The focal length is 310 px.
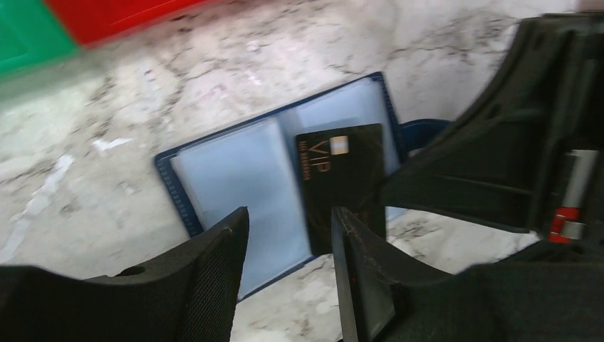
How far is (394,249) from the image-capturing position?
3.61 inches

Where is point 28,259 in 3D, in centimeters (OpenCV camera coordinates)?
(-14.2, 4.3, 15.7)

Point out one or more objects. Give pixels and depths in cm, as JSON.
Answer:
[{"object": "card holder", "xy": [242, 171], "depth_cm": 18.9}]

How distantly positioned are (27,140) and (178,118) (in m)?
0.071

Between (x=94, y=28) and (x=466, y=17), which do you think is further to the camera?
(x=466, y=17)

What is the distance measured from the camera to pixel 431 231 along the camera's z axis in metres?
0.252

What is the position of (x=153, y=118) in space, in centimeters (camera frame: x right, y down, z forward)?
(-8.4, -3.1, 17.0)

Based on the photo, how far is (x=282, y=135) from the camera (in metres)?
0.196

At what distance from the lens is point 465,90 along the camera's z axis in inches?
9.74

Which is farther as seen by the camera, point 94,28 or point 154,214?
point 154,214

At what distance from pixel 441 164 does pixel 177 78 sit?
0.154 metres

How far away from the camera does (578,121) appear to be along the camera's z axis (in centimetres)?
13.2

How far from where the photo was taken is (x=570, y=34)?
4.81 inches

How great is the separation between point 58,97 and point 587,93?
244mm

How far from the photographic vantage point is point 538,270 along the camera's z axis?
34mm

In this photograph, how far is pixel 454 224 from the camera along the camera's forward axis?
0.852 feet

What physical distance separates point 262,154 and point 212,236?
9.6 cm
